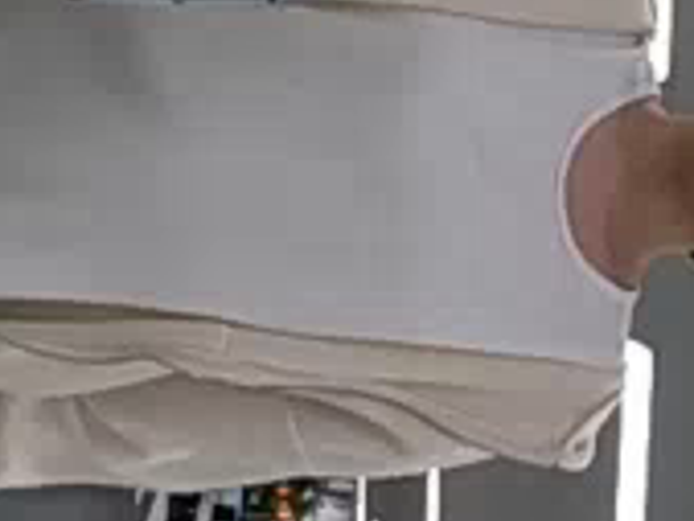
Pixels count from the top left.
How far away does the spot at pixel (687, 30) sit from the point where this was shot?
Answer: ~385.1 cm.
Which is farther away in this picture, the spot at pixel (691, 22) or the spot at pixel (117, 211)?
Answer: The spot at pixel (691, 22).
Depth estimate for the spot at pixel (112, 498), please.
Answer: ~586.9 cm.
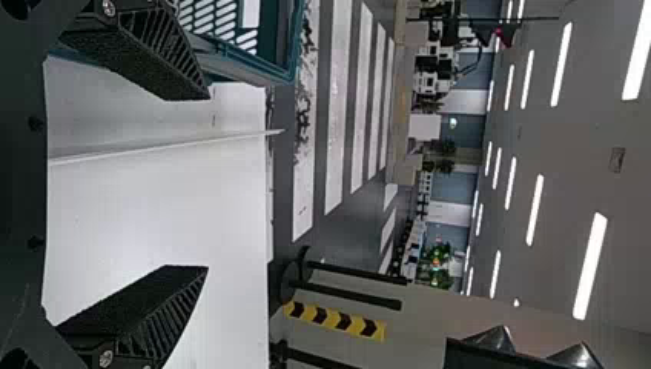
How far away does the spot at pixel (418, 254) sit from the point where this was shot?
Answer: ~991.3 cm.
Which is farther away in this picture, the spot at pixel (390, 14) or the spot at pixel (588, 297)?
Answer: The spot at pixel (390, 14).
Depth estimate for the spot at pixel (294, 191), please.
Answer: ~255.4 cm.
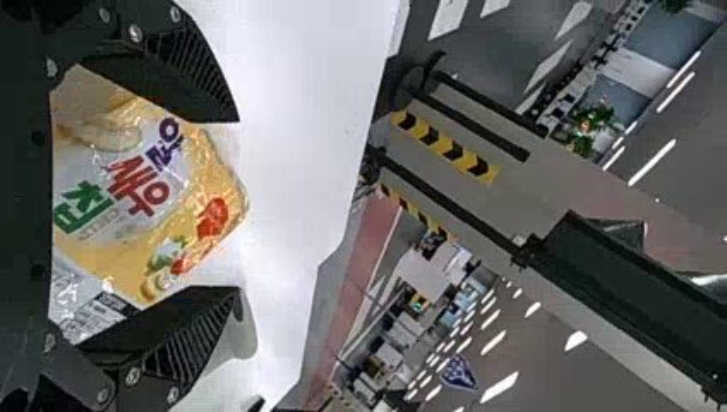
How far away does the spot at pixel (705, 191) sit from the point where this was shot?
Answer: ~440.4 cm.
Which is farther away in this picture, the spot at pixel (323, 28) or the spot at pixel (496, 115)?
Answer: The spot at pixel (496, 115).
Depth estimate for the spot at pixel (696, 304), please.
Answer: ~130.1 cm.
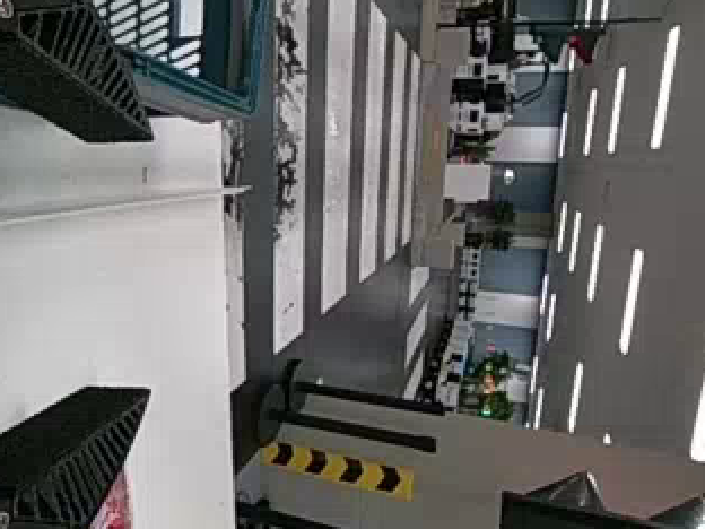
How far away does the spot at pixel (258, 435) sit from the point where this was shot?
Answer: ~247.1 cm.
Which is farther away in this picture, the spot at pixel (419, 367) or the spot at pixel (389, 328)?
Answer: The spot at pixel (419, 367).
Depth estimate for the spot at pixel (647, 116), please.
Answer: ~612.7 cm.
